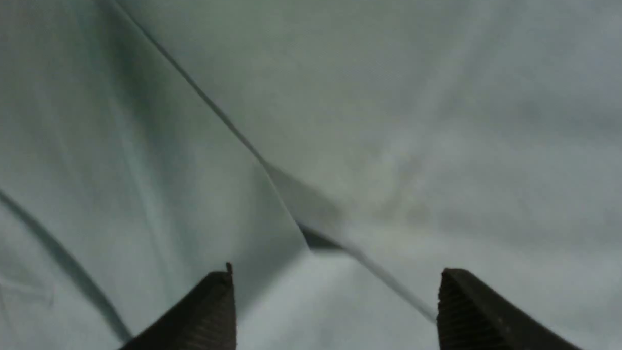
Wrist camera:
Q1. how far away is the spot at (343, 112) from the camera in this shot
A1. approx. 0.174 meters

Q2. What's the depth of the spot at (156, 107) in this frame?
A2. approx. 0.181 meters

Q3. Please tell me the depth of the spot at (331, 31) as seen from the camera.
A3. approx. 0.173 meters

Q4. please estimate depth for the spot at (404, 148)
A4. approx. 0.172 meters

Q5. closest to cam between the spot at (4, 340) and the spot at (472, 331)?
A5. the spot at (472, 331)

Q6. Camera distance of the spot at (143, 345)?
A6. approx. 0.080 meters

